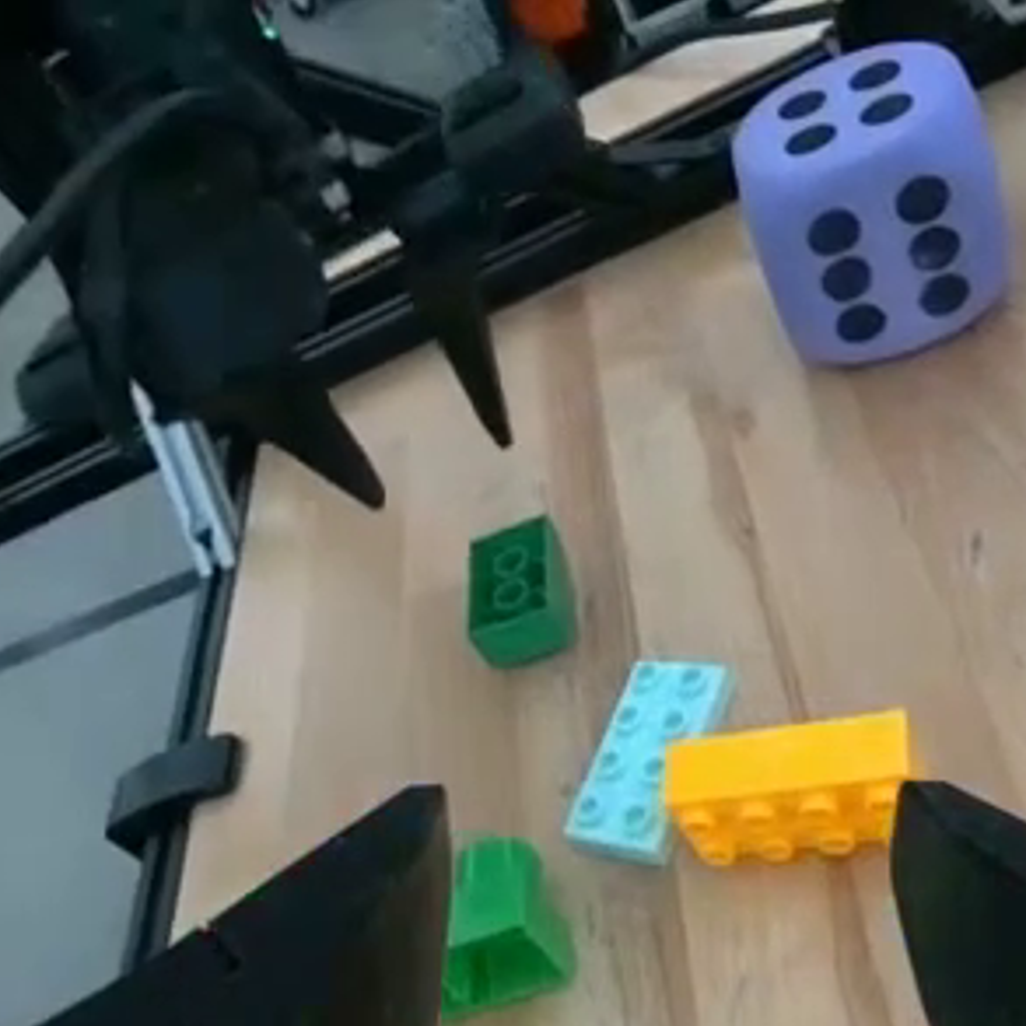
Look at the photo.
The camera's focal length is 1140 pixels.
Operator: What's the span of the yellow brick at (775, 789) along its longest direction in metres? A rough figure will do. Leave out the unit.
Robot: 0.06
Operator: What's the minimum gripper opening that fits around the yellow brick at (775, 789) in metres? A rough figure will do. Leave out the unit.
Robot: 0.03
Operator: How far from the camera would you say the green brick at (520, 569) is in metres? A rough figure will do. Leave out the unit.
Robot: 0.39
